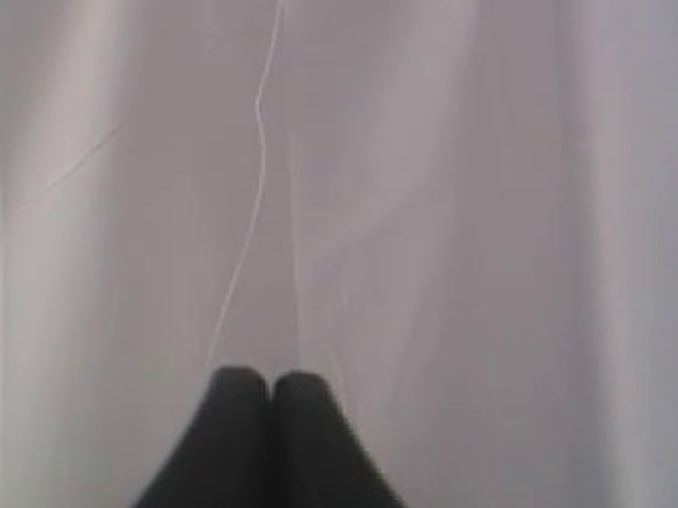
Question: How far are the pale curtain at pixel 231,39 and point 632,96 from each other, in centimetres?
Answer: 31.7 cm.

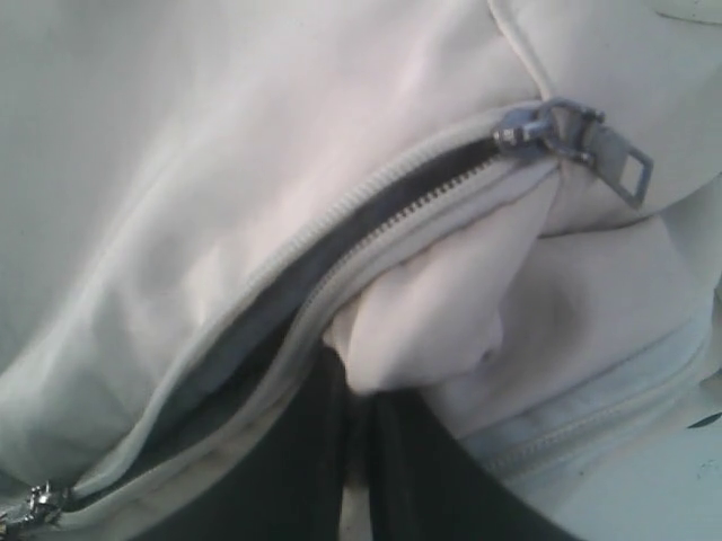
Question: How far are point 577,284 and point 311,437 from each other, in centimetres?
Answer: 6.1 cm.

